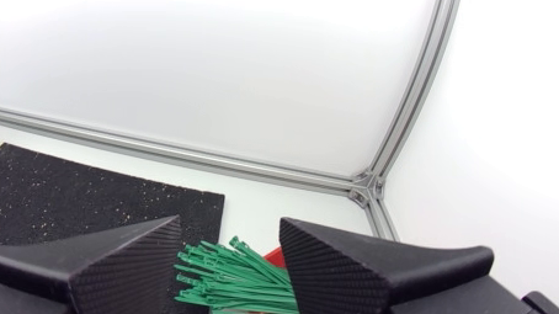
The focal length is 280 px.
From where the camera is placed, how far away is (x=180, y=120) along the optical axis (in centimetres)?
61.4

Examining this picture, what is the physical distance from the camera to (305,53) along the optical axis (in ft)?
1.798

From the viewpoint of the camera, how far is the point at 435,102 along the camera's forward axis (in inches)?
20.94

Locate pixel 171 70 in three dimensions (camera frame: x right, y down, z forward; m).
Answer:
(-0.225, -0.185, 0.544)

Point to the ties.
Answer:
(234, 281)

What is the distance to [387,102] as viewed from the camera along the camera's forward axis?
620 mm

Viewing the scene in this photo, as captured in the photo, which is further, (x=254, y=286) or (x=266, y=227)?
(x=266, y=227)

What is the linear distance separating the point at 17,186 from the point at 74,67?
0.311m

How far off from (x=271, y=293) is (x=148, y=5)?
56.3 centimetres

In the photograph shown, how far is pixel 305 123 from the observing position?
641 millimetres

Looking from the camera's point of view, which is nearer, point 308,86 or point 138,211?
point 138,211

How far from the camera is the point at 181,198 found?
1.740 ft

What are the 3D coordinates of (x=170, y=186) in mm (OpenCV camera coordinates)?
(-224, 63, 546)

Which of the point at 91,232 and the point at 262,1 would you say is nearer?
the point at 91,232

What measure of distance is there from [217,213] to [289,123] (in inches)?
10.25

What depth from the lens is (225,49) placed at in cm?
53.2

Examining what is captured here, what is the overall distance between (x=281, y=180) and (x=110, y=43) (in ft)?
1.670

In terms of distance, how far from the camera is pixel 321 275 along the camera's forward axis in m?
0.082
